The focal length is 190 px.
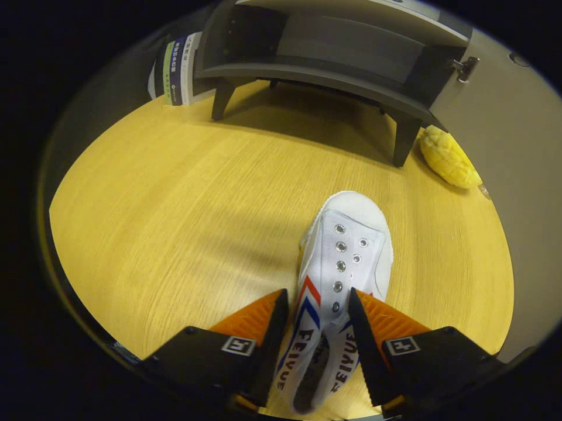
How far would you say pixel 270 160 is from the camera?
8.67 inches

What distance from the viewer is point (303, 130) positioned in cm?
26.4

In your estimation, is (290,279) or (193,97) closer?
(290,279)

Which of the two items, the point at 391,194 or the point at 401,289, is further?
the point at 391,194

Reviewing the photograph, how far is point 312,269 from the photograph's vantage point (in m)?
0.121

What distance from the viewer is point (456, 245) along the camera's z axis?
0.528 ft

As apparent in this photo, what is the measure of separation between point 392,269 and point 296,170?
157 mm

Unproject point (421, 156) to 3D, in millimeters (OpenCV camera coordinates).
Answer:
(243, -118, 263)

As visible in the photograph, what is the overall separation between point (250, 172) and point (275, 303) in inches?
6.00

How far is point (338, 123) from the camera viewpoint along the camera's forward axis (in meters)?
0.288

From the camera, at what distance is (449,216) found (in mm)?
187

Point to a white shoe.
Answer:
[343, 263]

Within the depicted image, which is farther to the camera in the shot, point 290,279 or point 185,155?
point 185,155

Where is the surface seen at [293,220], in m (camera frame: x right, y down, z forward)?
(0.011, 0.011, 0.176)

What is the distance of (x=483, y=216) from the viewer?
191 millimetres

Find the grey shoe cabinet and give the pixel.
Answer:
(329,52)

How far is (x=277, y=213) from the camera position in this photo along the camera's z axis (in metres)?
0.180

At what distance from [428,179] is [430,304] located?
0.211m

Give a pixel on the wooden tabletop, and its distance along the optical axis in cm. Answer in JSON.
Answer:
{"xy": [177, 222], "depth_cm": 17.0}

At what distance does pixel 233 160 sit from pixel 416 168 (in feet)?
0.873
